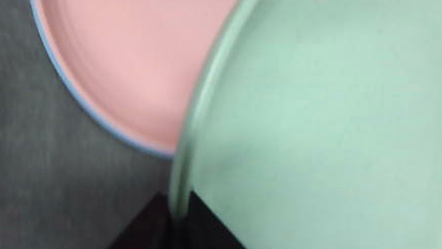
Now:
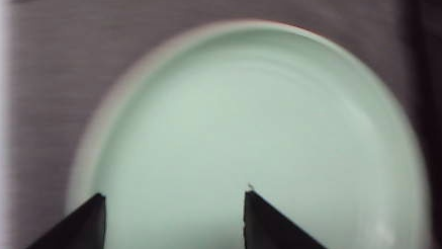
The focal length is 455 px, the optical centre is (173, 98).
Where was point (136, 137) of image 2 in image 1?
out of view
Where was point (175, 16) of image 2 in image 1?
out of view
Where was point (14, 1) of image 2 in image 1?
out of view
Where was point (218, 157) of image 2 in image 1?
out of view
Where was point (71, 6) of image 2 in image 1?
out of view
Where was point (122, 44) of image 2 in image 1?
out of view
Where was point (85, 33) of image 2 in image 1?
out of view
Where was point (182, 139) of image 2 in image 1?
out of view
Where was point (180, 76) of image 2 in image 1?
out of view
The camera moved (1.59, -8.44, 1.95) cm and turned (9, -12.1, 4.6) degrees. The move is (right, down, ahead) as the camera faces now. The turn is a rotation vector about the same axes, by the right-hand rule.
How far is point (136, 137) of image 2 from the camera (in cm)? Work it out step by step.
Same point in image 1: out of view, so can't triangulate
Depth by eye ≈ 25.7 cm
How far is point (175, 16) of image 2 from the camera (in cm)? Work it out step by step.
Same point in image 1: out of view, so can't triangulate
Depth by eye ≈ 27.8 cm
